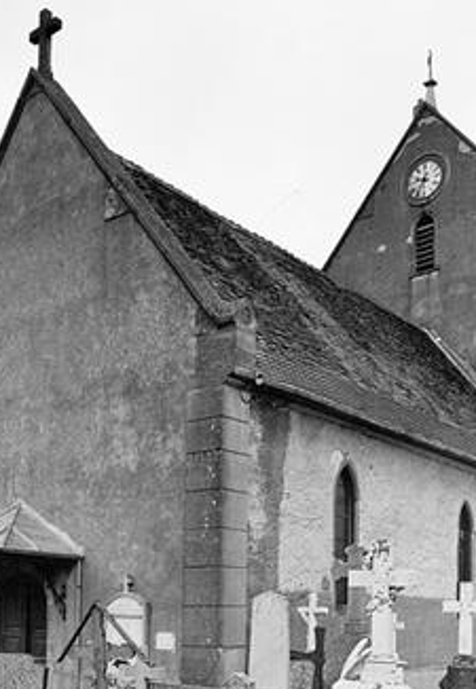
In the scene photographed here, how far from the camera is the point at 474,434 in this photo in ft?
73.8

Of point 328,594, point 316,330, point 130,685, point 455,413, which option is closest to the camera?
point 130,685

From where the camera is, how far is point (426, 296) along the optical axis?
28.8 m

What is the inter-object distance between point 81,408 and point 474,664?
7667mm

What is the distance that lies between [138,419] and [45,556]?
2.64m

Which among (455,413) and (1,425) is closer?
(1,425)

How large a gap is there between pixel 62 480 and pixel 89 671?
3.18 m

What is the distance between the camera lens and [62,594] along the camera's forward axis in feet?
52.6

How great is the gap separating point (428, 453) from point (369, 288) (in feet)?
35.2

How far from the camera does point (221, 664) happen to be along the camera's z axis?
45.2 ft

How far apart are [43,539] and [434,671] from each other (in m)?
7.96

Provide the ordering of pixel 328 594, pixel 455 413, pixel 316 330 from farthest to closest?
pixel 455 413
pixel 316 330
pixel 328 594

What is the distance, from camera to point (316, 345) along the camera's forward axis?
18.5m

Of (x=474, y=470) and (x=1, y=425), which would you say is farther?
(x=474, y=470)

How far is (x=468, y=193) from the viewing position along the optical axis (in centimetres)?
2843

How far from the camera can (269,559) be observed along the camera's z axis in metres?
15.1

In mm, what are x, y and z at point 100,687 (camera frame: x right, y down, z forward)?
(-1315, 3288, 9317)

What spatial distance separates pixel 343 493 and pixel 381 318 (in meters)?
9.42

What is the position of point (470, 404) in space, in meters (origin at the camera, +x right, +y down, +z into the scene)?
(5.88, 1.53, 25.21)

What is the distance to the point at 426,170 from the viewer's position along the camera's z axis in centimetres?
2956

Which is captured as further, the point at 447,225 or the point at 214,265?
the point at 447,225

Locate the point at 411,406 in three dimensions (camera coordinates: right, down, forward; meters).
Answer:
(3.51, 1.27, 20.17)

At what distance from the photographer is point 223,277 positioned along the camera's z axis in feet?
57.6
